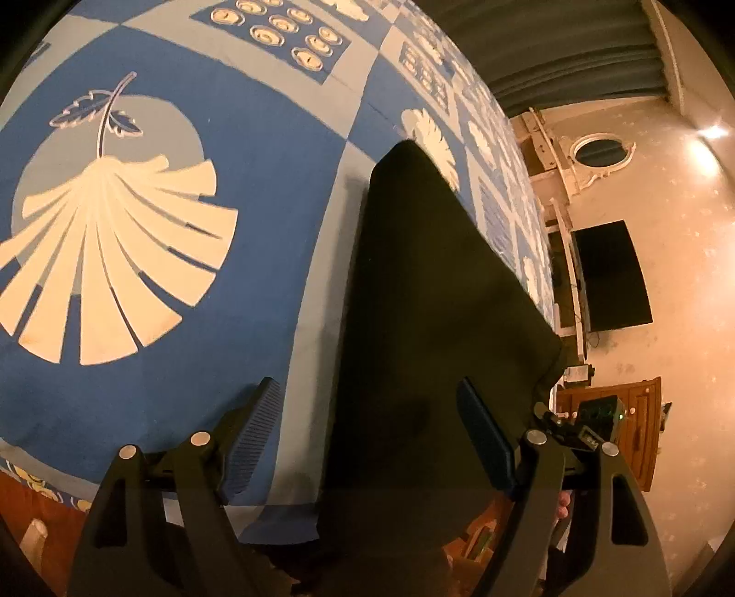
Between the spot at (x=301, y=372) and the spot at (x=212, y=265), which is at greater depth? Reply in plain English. Of the pair the spot at (x=301, y=372) and the spot at (x=212, y=265), the one farther out is the spot at (x=301, y=372).
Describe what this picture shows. A gripper is held over a dark piece of fabric laid on a blue bed cover with cream leaf designs, in a room with a black screen and a round mirror on the wall.
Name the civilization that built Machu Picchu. The Inca civilization built Machu Picchu.
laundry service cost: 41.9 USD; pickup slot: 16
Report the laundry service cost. 41.9 USD
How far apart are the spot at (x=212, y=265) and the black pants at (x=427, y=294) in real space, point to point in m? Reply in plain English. The distance separating the spot at (x=212, y=265) and the black pants at (x=427, y=294) is roughly 0.116 metres.
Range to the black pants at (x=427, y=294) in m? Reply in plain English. The black pants at (x=427, y=294) appears at a camera distance of 0.162 metres.
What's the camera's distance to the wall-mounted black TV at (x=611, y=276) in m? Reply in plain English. The wall-mounted black TV at (x=611, y=276) has a depth from the camera of 1.391 metres.
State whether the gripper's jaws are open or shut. The gripper's jaws are open.
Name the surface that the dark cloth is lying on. A blue patterned bedspread
